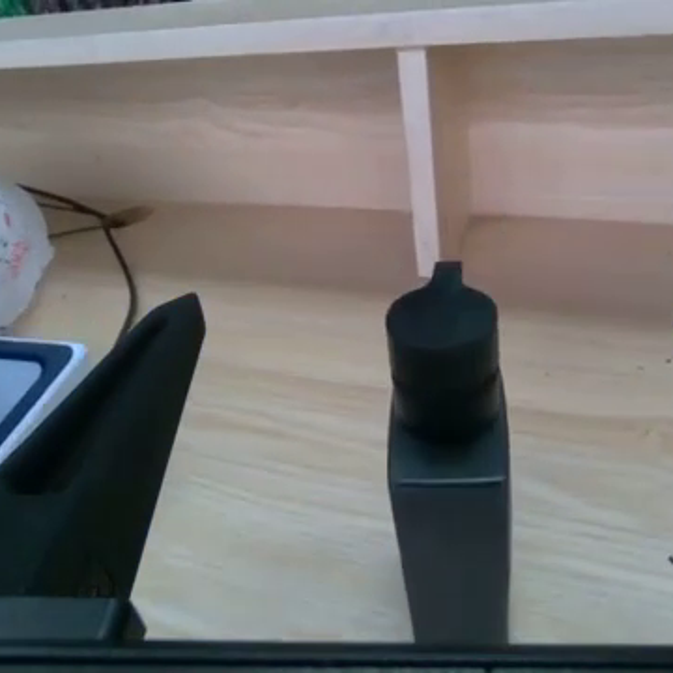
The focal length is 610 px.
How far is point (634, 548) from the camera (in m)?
0.247
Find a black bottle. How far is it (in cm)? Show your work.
Location: (449, 430)
Edge pixels: (388, 455), (506, 452)
Apparent span = √((506 - 388)² + (455 - 452)²) = 118 px
Actual span ≈ 3.2 cm
Distance from the camera = focal length · actual span / apparent span = 610 · 3.2 / 118 = 16.5 cm
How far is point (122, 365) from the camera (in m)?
0.098
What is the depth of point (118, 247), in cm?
53.9
